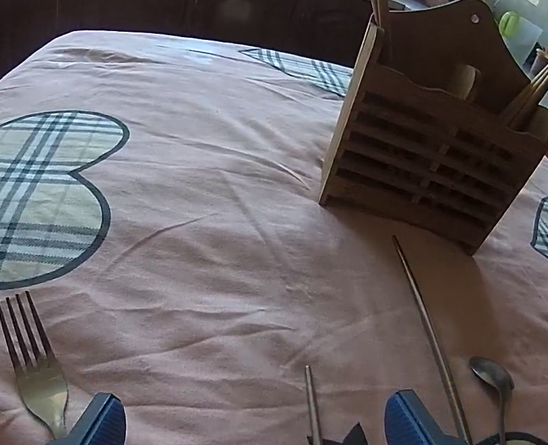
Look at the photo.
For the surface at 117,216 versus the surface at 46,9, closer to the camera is the surface at 117,216.
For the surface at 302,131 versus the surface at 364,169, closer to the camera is the surface at 364,169.
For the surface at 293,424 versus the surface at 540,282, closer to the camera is the surface at 293,424.
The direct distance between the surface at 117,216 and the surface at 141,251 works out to 3.6 cm.
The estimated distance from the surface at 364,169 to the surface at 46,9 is 136.1 cm.
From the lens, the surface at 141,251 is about 24.8 cm away.
